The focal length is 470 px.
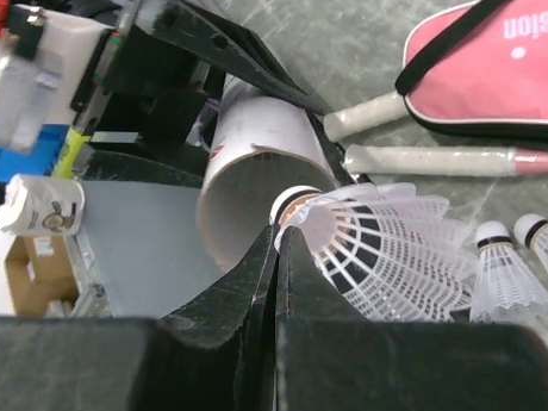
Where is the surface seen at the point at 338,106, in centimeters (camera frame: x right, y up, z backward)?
(7.2, 11.0, -51.1)

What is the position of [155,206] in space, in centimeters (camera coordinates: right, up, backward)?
(-18.6, -0.1, -75.1)

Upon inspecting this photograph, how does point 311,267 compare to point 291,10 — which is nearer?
point 311,267

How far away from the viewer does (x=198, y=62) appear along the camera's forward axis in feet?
0.98

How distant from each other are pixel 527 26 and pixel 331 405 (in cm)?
39.6

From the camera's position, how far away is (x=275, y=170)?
0.23m

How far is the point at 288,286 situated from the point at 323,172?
4.98 inches

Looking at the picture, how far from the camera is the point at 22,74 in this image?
19.8 centimetres

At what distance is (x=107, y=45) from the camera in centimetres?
24.5

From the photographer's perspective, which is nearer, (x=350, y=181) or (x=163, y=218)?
(x=350, y=181)

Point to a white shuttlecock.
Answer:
(398,247)

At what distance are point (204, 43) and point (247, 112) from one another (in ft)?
0.14

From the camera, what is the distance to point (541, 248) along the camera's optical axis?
1.087 ft

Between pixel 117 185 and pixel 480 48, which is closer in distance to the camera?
pixel 480 48

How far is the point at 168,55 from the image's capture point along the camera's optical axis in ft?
0.88

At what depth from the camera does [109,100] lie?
0.888 feet

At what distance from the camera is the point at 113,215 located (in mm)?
848

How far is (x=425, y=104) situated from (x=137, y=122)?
23.5 cm
